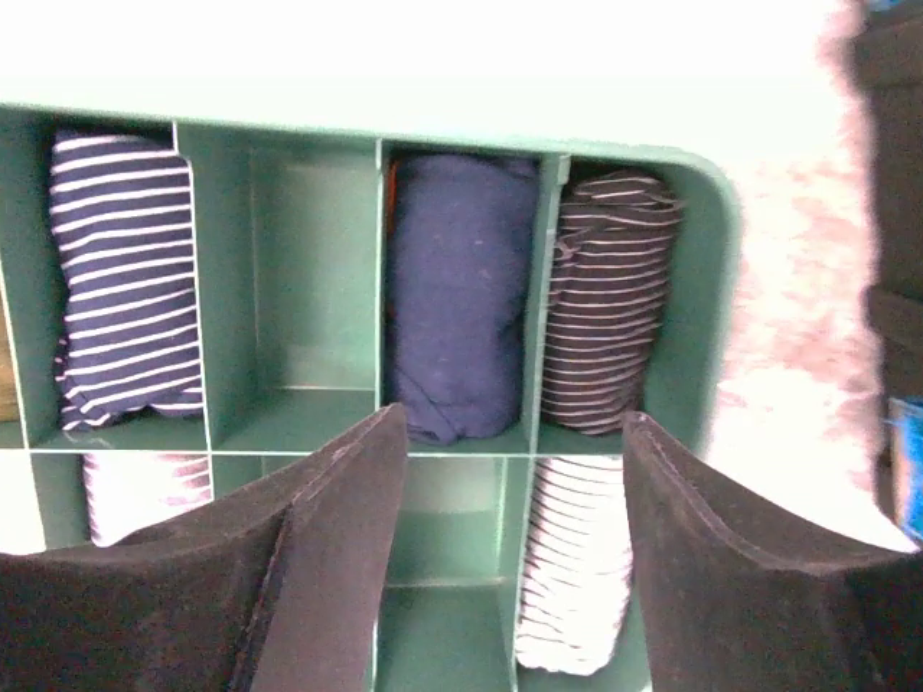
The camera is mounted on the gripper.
**Question:** Moving the plain navy roll at (457, 303) toward the navy-and-white striped roll at (127, 296): is that a move to the left or to the right in this view?
**Answer:** left

**Question:** In terms of the image's left and right, which way does the tray at (316, 289) go to reach the navy-and-white striped roll at (127, 296)?
**Answer:** left

